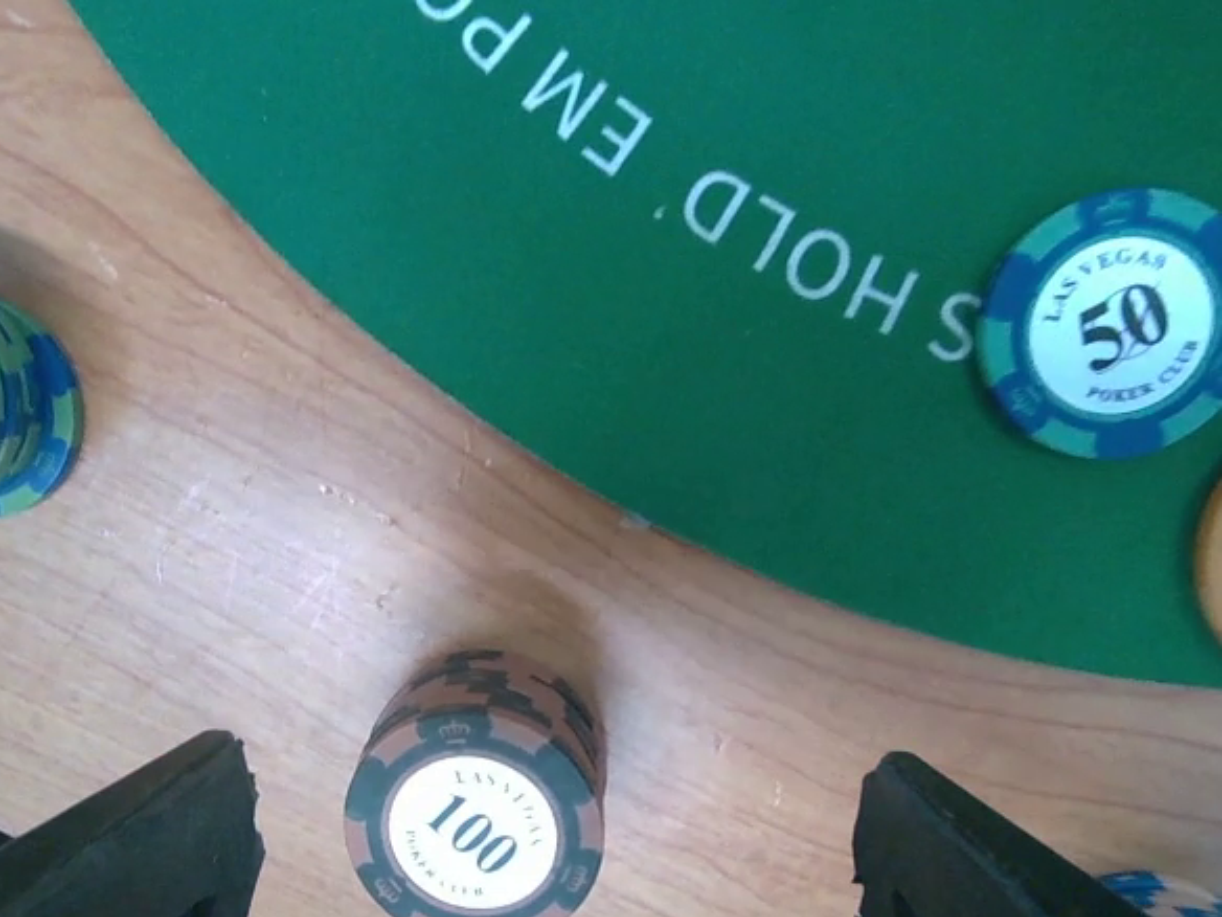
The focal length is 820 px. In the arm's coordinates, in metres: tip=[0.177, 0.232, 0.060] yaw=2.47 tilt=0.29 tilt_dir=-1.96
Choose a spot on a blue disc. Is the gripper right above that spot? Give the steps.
Blue disc: pixel (1103, 308)
Spot straight below the gripper: (588, 642)
Offset right in the image ≈ 0.077 m
Offset up in the image ≈ 0.057 m
Image right, in the arm's axes = (cos(yaw), sin(yaw)) = (cos(2.47), sin(2.47)) = (-0.783, 0.622)
Image up, in the arm's axes = (-sin(yaw), cos(yaw)) = (-0.622, -0.783)
Move = offset right × image right + offset up × image up = 0.077 × (-0.783, 0.622) + 0.057 × (-0.622, -0.783) = (-0.096, 0.003) m
Target = tip + move = (0.177, 0.232) + (-0.096, 0.003) = (0.081, 0.235) m
Length of the move = √((-0.096)² + 0.003²) = 0.096 m
Lined up (within 0.02 m)? 0.096 ≥ 0.02, so no
